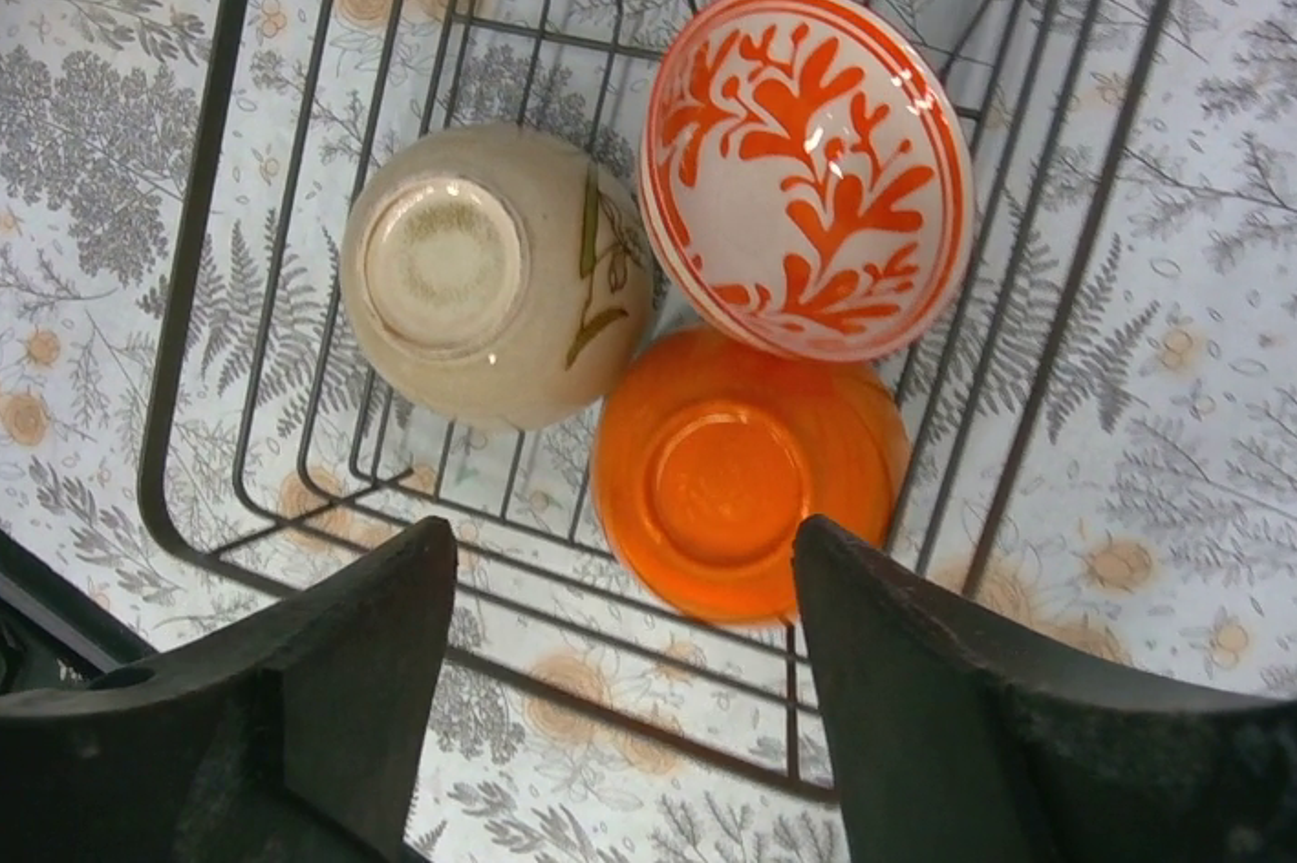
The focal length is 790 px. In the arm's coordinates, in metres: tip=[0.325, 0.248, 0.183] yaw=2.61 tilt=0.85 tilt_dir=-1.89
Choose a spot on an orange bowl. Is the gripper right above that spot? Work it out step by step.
Orange bowl: at (752, 441)
Spot straight below the gripper: (706, 475)
Offset right in the picture ≈ 0.015 m
Offset up in the picture ≈ 0.011 m
Picture right, in the arm's axes = (cos(yaw), sin(yaw)) = (cos(2.61), sin(2.61)) = (-0.862, 0.507)
Picture up, in the arm's axes = (-sin(yaw), cos(yaw)) = (-0.507, -0.862)
Move = offset right · picture right + offset up · picture up = 0.015 · (-0.862, 0.507) + 0.011 · (-0.507, -0.862) = (-0.019, -0.002) m
Goal = tip + move = (0.325, 0.248) + (-0.019, -0.002) = (0.306, 0.246) m
Distance to move = √((-0.019)² + (-0.002)²) = 0.019 m
Lined up (within 0.02 m)? 0.019 < 0.02, so yes
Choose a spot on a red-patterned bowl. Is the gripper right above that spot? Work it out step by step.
Red-patterned bowl: at (805, 158)
Spot straight below the gripper: (706, 475)
Offset right in the picture ≈ 0.029 m
Offset up in the picture ≈ 0.109 m
Picture right, in the arm's axes = (cos(yaw), sin(yaw)) = (cos(2.61), sin(2.61)) = (-0.862, 0.507)
Picture up, in the arm's axes = (-sin(yaw), cos(yaw)) = (-0.507, -0.862)
Move = offset right · picture right + offset up · picture up = 0.029 · (-0.862, 0.507) + 0.109 · (-0.507, -0.862) = (-0.080, -0.079) m
Goal = tip + move = (0.325, 0.248) + (-0.080, -0.079) = (0.245, 0.169) m
Distance to move = √((-0.080)² + (-0.079)²) = 0.112 m
Lined up (within 0.02 m)? 0.112 ≥ 0.02, so no
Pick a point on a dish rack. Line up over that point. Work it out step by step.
Dish rack: at (498, 48)
Spot straight below the gripper: (706, 475)
Offset right in the picture ≈ -0.099 m
Offset up in the picture ≈ 0.174 m
Picture right, in the arm's axes = (cos(yaw), sin(yaw)) = (cos(2.61), sin(2.61)) = (-0.862, 0.507)
Picture up, in the arm's axes = (-sin(yaw), cos(yaw)) = (-0.507, -0.862)
Move = offset right · picture right + offset up · picture up = -0.099 · (-0.862, 0.507) + 0.174 · (-0.507, -0.862) = (-0.003, -0.200) m
Goal = tip + move = (0.325, 0.248) + (-0.003, -0.200) = (0.322, 0.048) m
Distance to move = √((-0.003)² + (-0.200)²) = 0.200 m
Lined up before the move (within 0.02 m)? 0.200 ≥ 0.02, so no
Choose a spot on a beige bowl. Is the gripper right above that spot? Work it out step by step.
Beige bowl: at (493, 255)
Spot straight below the gripper: (706, 475)
Offset right in the picture ≈ -0.066 m
Offset up in the picture ≈ 0.070 m
Picture right, in the arm's axes = (cos(yaw), sin(yaw)) = (cos(2.61), sin(2.61)) = (-0.862, 0.507)
Picture up, in the arm's axes = (-sin(yaw), cos(yaw)) = (-0.507, -0.862)
Move = offset right · picture right + offset up · picture up = -0.066 · (-0.862, 0.507) + 0.070 · (-0.507, -0.862) = (0.021, -0.094) m
Goal = tip + move = (0.325, 0.248) + (0.021, -0.094) = (0.346, 0.154) m
Distance to move = √(0.021² + (-0.094)²) = 0.096 m
Lined up (within 0.02 m)? 0.096 ≥ 0.02, so no
